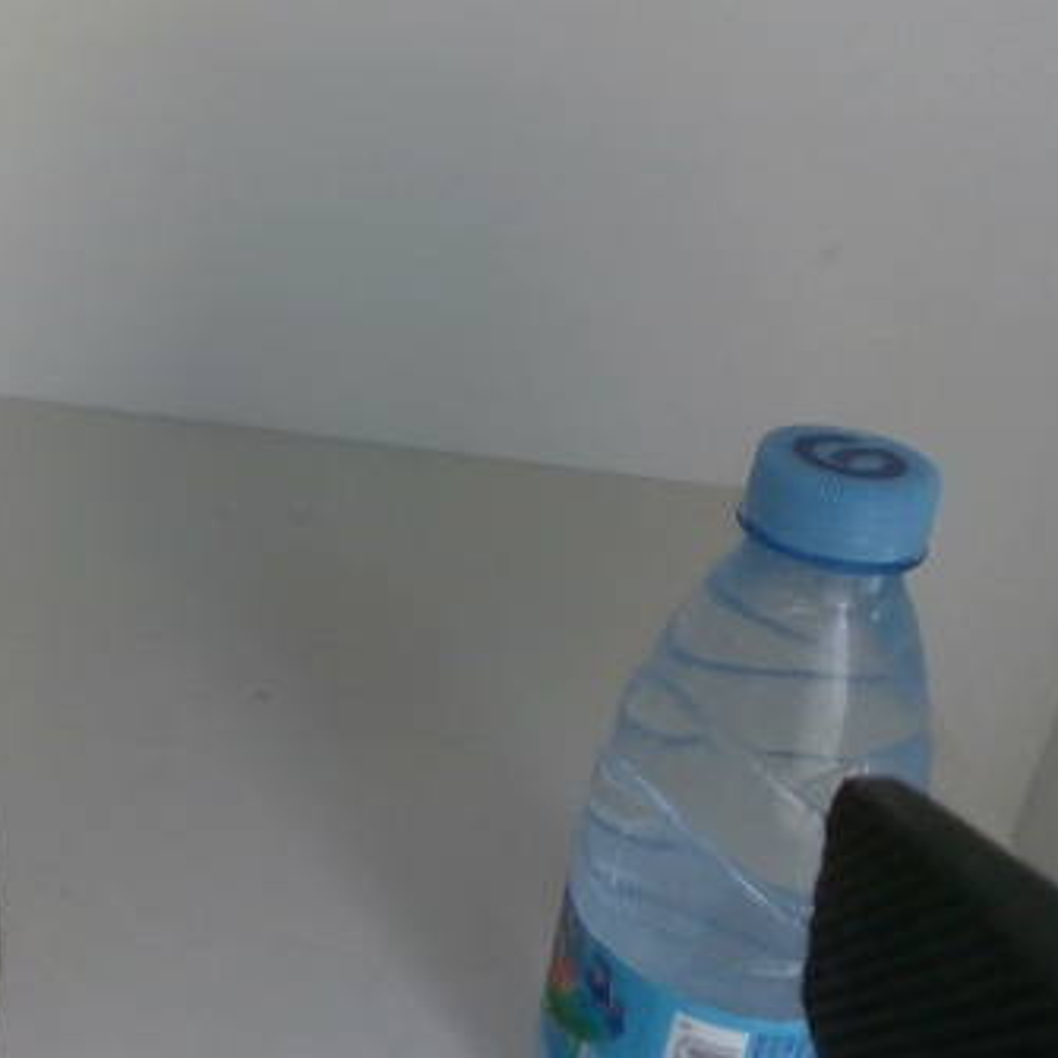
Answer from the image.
is the blue cap thinner than 1.6 inches across
Write 1 for yes and 0 for no. 1
